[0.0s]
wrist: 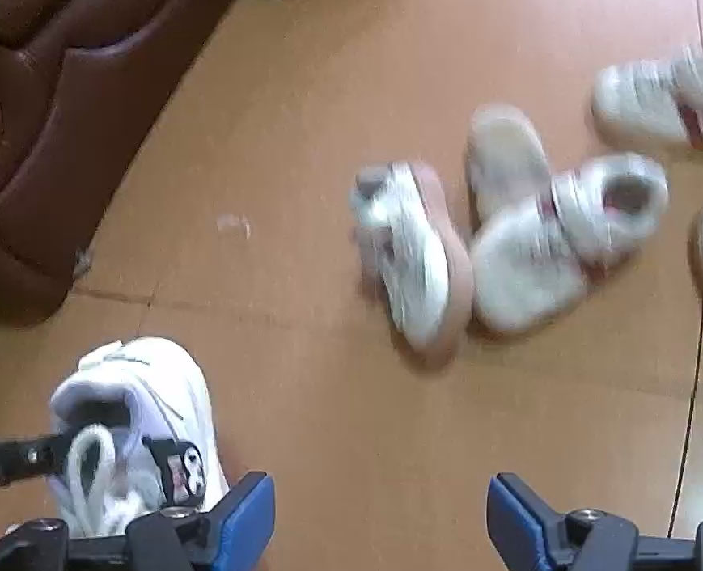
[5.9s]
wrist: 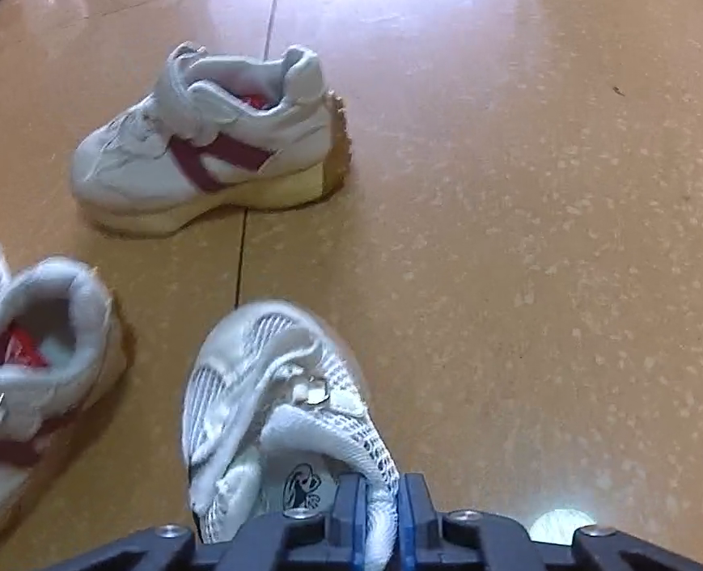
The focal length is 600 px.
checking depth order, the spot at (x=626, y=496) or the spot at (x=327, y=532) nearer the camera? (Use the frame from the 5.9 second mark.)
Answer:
Between the spot at (x=626, y=496) and the spot at (x=327, y=532), the one closer to the camera is the spot at (x=327, y=532).
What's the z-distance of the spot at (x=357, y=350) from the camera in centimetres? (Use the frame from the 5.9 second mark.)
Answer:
Looking through the camera, the spot at (x=357, y=350) is about 26.2 centimeters away.
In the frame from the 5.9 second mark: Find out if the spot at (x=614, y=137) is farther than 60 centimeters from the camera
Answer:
no
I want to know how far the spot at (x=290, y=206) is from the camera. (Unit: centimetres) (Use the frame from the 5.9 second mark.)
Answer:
Looking through the camera, the spot at (x=290, y=206) is about 31.1 centimeters away.
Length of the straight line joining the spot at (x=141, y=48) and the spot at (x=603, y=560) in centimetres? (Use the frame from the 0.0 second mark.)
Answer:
The spot at (x=141, y=48) and the spot at (x=603, y=560) are 75.6 centimeters apart.
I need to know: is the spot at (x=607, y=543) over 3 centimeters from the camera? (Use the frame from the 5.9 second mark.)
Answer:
yes
